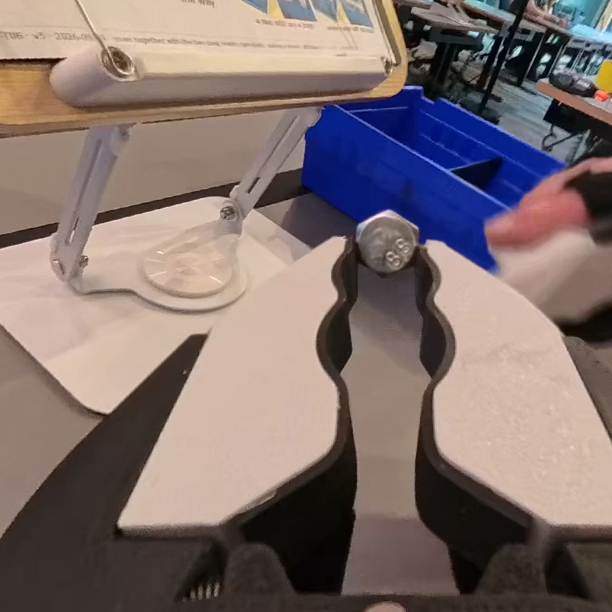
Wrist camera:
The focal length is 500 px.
Prompt: Distance of the surface at 602,510 from camera < 1 in?
Response: No.

Prompt: Roughly how much farther back than the silver bolt located at 386,244 is the blue divided bin located at 438,169? Reply in plain English.
Response: The difference in camera distance, the blue divided bin located at 438,169 minus the silver bolt located at 386,244, is 11.0 in.

Prompt: Find the distance between the blue divided bin located at 438,169 and the silver bolt located at 386,244. Reply in plain English.
Response: The blue divided bin located at 438,169 and the silver bolt located at 386,244 sit about 12.2 in from each other.

Prompt: Where along the depth axis is the surface at 94,325, counting from the camera? Reply in plain English.
Response: The surface at 94,325 is at a depth of 13.2 in.

Prompt: What depth does the camera see the surface at 433,292 at? Reply in plain English.
Response: In camera coordinates, the surface at 433,292 has a depth of 4.0 in.

